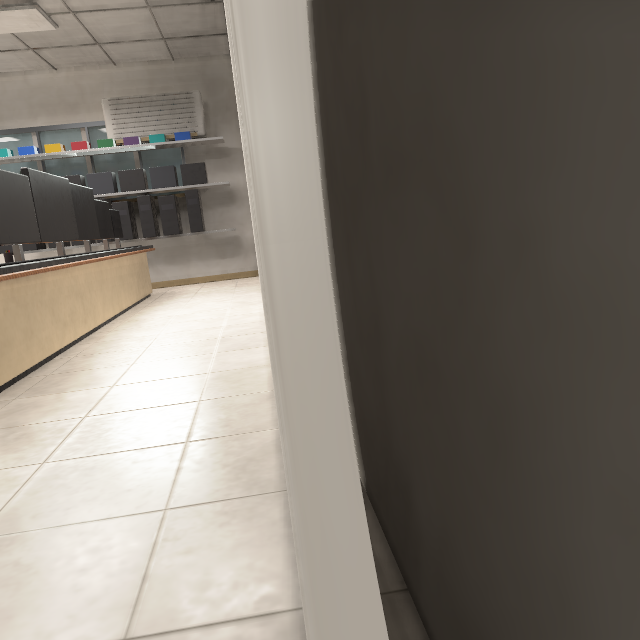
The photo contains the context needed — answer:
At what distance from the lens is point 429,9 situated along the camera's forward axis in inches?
27.62

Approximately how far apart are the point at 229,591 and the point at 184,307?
6011mm

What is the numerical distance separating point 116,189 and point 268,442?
27.924 feet

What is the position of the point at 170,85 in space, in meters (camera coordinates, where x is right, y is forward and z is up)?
(-2.647, 9.953, 4.152)

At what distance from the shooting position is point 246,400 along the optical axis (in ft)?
9.624

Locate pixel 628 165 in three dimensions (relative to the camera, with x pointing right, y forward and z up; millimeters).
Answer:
(206, 375, 103)

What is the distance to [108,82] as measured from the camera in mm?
9828

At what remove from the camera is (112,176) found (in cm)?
950.7

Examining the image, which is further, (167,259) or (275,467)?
(167,259)

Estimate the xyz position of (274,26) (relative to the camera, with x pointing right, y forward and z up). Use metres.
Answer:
(-0.002, 0.030, 0.016)

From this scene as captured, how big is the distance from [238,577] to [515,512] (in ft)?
3.320

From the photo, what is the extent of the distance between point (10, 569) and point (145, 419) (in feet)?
4.039

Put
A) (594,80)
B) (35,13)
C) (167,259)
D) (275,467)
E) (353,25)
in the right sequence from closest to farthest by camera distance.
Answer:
(594,80), (353,25), (275,467), (35,13), (167,259)

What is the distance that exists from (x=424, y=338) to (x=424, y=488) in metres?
0.310

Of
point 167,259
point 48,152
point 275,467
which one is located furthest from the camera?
point 167,259

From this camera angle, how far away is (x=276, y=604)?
131.9 cm

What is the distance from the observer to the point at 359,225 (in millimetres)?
1341

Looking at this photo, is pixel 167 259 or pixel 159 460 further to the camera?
pixel 167 259

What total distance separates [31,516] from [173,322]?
4156 mm

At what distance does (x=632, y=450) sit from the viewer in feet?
1.343

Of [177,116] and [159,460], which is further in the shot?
[177,116]

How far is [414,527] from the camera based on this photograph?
1.166m

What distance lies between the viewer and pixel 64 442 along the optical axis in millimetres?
2601
